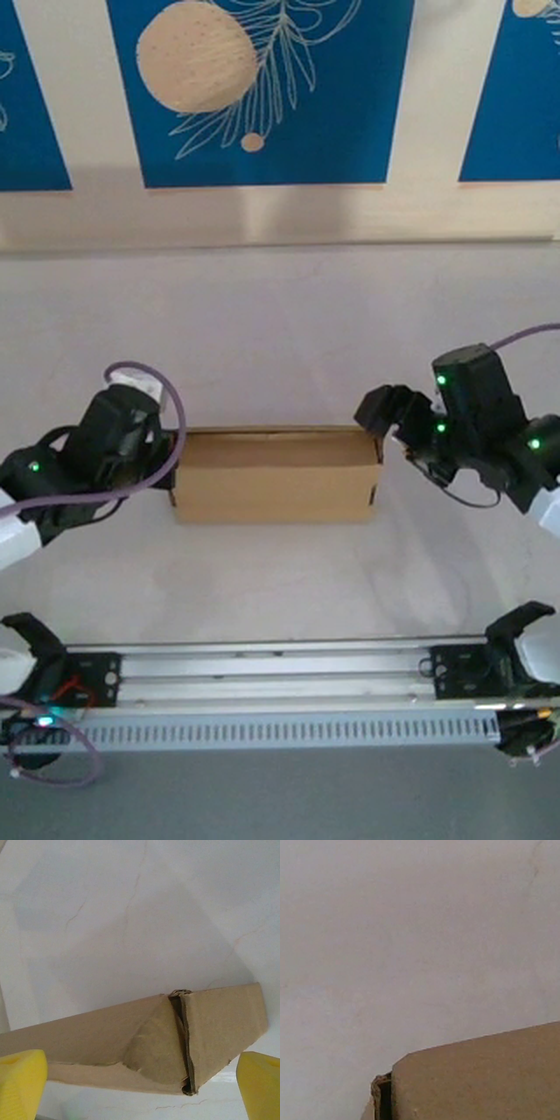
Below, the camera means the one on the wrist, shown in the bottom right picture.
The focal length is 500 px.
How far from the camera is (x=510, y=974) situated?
0.289 meters

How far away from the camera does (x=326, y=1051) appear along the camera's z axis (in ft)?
0.863

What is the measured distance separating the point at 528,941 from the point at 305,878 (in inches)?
5.37

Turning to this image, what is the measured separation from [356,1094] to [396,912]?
0.347 ft

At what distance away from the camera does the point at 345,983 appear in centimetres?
27.5

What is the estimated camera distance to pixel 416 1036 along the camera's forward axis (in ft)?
0.891

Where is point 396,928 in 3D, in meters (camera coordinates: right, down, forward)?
(-0.014, -0.030, 0.288)

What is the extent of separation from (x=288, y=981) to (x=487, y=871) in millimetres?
137

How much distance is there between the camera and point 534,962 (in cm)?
29.3

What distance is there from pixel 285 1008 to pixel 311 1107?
54mm

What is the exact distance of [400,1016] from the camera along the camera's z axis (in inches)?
10.77

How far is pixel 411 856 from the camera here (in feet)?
0.993

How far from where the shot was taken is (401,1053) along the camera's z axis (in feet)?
0.879

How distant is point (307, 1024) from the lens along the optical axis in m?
0.266

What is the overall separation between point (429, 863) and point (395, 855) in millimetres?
21

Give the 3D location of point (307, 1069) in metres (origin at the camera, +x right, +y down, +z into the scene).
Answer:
(-0.059, 0.046, 0.259)

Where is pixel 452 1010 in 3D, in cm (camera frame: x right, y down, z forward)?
(1.8, 1.7, 27.8)
